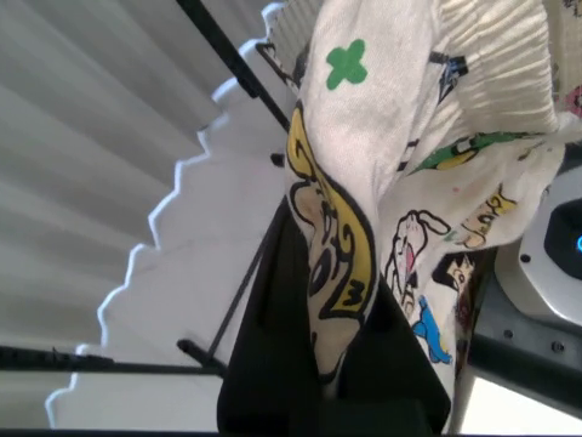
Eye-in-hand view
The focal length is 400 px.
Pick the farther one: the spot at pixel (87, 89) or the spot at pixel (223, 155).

The spot at pixel (223, 155) is deeper.

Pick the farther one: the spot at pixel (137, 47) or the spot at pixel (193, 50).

The spot at pixel (193, 50) is deeper.

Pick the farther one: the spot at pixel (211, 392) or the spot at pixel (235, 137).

The spot at pixel (235, 137) is deeper.

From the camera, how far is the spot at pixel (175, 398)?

About 125 centimetres.

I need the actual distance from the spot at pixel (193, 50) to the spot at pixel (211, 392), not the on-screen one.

Roughly 120 centimetres in a straight line.

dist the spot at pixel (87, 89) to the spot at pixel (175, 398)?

The distance is about 102 centimetres.

